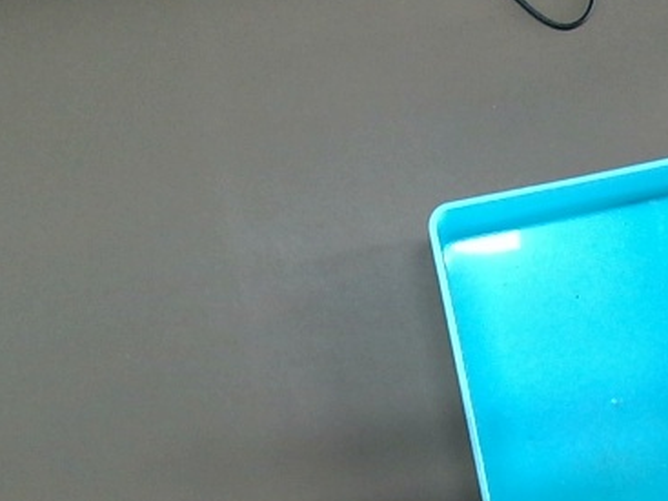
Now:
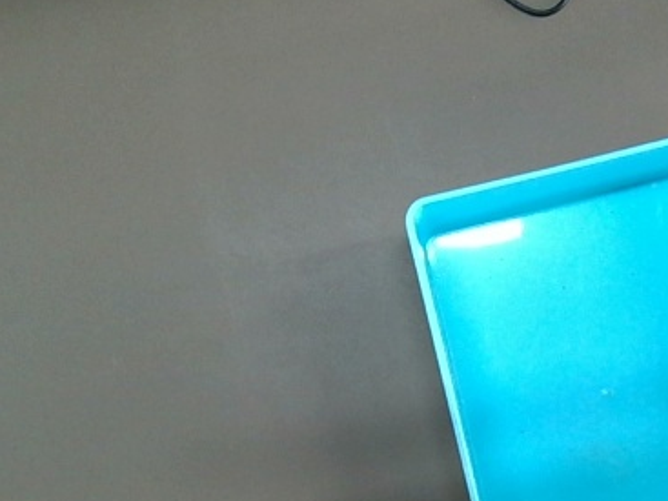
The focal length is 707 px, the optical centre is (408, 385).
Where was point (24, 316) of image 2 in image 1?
[39, 307]
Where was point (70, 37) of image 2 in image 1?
[95, 31]
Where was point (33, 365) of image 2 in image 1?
[46, 356]
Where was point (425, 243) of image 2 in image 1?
[443, 248]
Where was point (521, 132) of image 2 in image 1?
[540, 142]
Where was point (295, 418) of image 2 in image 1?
[307, 417]
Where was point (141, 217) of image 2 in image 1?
[159, 213]
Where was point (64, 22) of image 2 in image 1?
[90, 17]
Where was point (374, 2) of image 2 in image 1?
[399, 9]
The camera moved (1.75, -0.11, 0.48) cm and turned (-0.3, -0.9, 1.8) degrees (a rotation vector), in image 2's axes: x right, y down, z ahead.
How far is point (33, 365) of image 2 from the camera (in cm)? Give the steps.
Same point in image 1: (46, 356)
Lens distortion: small
With the camera's turn undone = (46, 356) rotated by (0.3, 0.9, -1.8) degrees = (59, 364)
Disparity in x = 59 - 33 = 26 px
Pixels from centre = 59 - 408 = -349 px
Depth = (focal length * move right - pixels from centre * move ahead) / disparity = (707 * 1.75 - (-349) * 0.48) / 26 = (1237.25 - (-167.52)) / 26 = 1404.77 / 26 = 54.0 cm
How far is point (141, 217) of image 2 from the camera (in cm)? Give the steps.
Same point in image 1: (159, 213)
Lens distortion: small
With the camera's turn undone = (159, 213) rotated by (0.3, 0.9, -1.8) degrees = (166, 218)
Disparity in x = 166 - 141 = 25 px
Pixels from centre = 166 - 408 = -242 px
Depth = (focal length * move right - pixels from centre * move ahead) / disparity = (707 * 1.75 - (-242) * 0.48) / 25 = (1237.25 - (-116.16)) / 25 = 1353.41 / 25 = 54.1 cm
